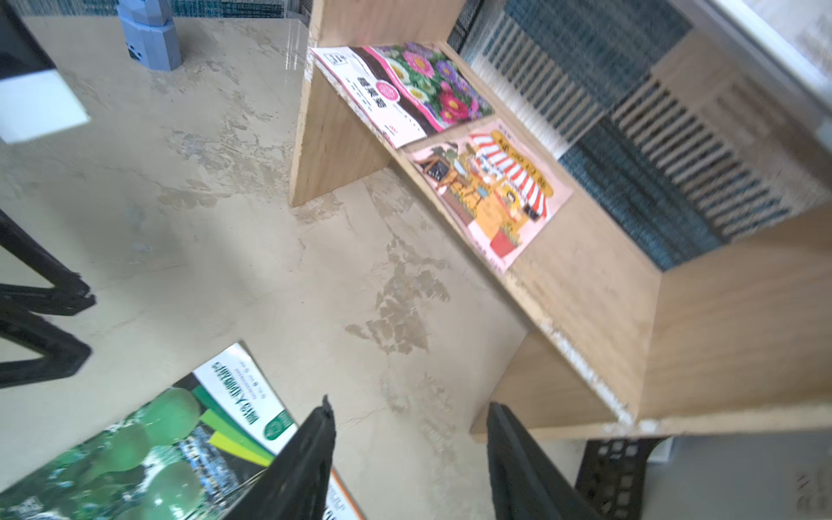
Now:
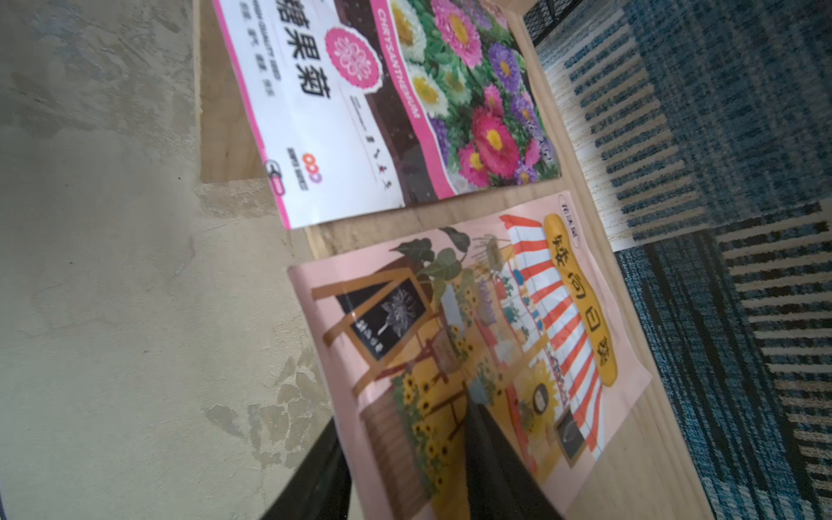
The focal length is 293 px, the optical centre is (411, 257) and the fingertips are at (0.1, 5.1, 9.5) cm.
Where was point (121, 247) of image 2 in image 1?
[268, 252]
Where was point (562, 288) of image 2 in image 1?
[509, 159]
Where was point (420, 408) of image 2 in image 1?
[460, 194]
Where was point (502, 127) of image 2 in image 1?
[455, 98]
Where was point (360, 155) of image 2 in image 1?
[405, 122]
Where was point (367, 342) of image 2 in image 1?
[433, 176]
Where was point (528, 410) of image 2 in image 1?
[506, 200]
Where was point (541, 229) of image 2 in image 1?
[490, 137]
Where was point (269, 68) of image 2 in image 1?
[367, 103]
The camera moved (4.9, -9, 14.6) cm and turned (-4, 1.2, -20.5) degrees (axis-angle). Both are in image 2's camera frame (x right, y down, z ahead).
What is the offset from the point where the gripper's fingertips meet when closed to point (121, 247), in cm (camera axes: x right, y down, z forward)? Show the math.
Same point in image 1: (268, 252)
Lens distortion: small
Corrected for the turn = (268, 252) rotated by (4, -1.2, 20.5) degrees = (274, 180)
Parallax in x = 274 - 121 = 153 px
Pixels from centre = 274 - 411 = -137 px
Depth = (focal length · move right - pixels from centre · move ahead) / parallax = (293 · 4.9 - (-137) · 14.6) / 153 = (1435.7 - (-2000.2)) / 153 = 3435.9 / 153 = 22.5 cm
Right of the camera = (x - centre x) · depth / focal length = (121 - 411) · 22.5 / 293 = -22.3 cm
Down from the camera = (y - centre y) · depth / focal length = (247 - 257) · 22.5 / 293 = -0.8 cm
From the fingertips = (right, down, depth) - fingertips = (-22.3, -0.8, 22.5) - (0.1, 5.1, 9.5) = (-22.4, -5.9, 13.0) cm
Between the fingers? no
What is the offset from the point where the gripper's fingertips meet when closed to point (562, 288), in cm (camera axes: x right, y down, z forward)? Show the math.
Same point in image 1: (509, 159)
Lens distortion: small, but non-square pixels can throw off triangulation
Estimated depth ≈ 15.3 cm
Right of the camera = (x - centre x) · depth / focal length = (562 - 411) · 15.3 / 293 = 7.9 cm
Down from the camera = (y - centre y) · depth / focal length = (288 - 257) · 15.3 / 293 = 1.6 cm
From the fingertips = (right, down, depth) - fingertips = (7.9, 1.6, 15.3) - (0.1, 5.1, 9.5) = (7.8, -3.5, 5.8) cm
Between the fingers? no
